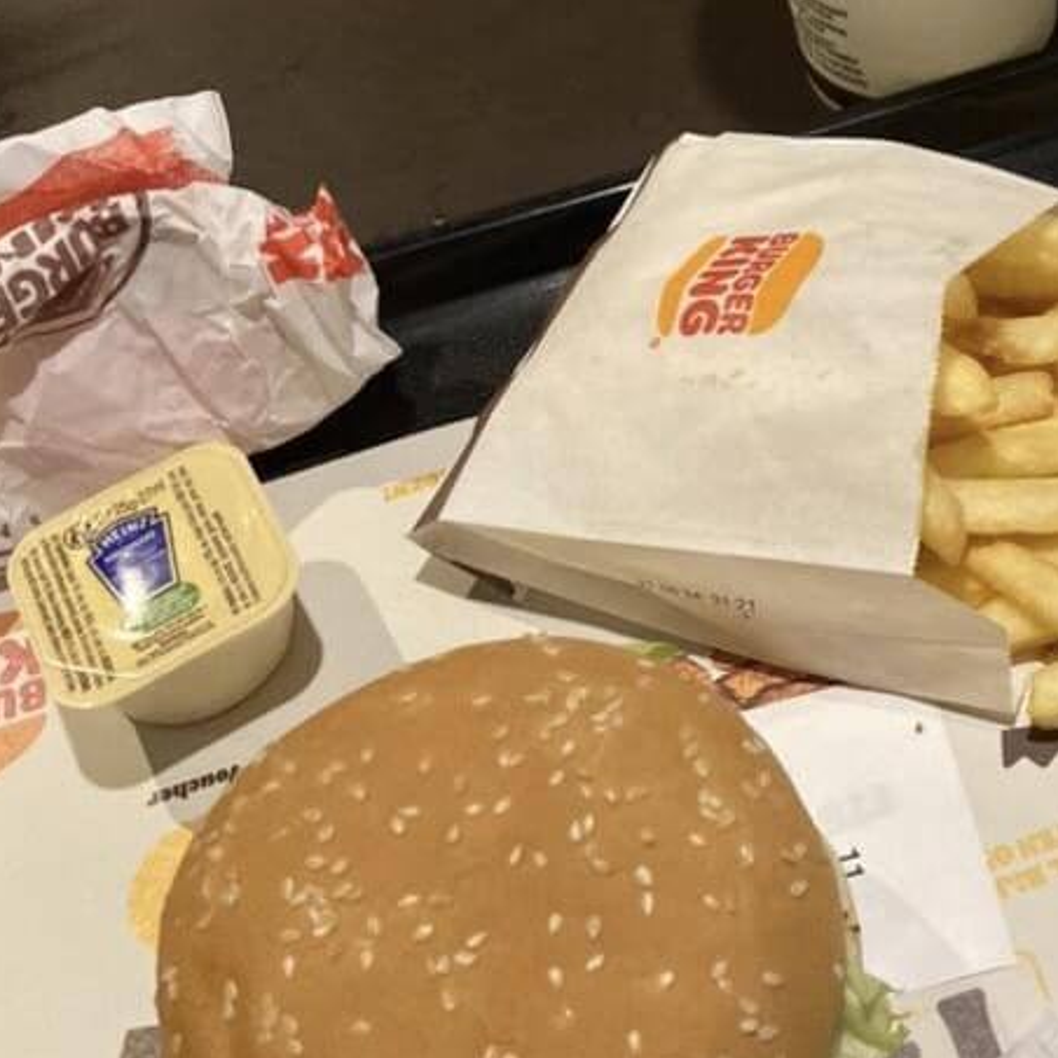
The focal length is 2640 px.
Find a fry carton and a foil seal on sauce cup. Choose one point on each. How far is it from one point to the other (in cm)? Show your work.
Fry carton: pixel (754, 410), depth: about 47.5 cm
Foil seal on sauce cup: pixel (160, 591), depth: about 49.7 cm
Offset across the image: about 11.8 cm
Depth offset = 49.7 - 47.5 = 2.2 cm
Straight-line distance = sqrt(offset across the image^2 + depth offset^2) = sqrt(11.8^2 + 2.2^2) = 12.0 cm
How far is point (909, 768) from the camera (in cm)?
48.3
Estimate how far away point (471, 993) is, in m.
0.413
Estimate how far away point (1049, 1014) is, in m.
0.452
